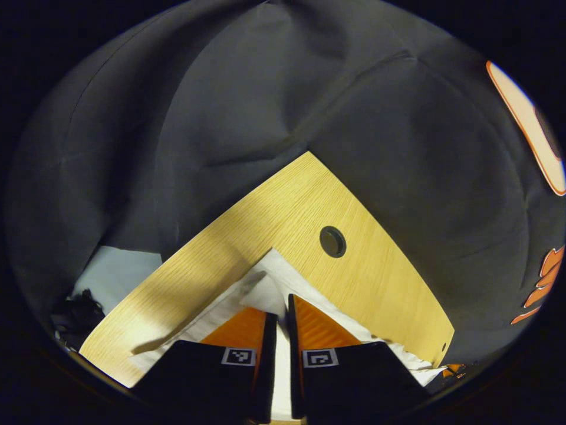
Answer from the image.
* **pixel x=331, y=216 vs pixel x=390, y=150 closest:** pixel x=390, y=150
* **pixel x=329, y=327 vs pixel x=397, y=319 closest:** pixel x=329, y=327
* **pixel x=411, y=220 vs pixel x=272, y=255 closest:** pixel x=272, y=255
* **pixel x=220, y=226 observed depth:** 20.3 centimetres
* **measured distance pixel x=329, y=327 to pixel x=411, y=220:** 30.7 centimetres
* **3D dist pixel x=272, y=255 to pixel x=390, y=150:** 23.4 centimetres
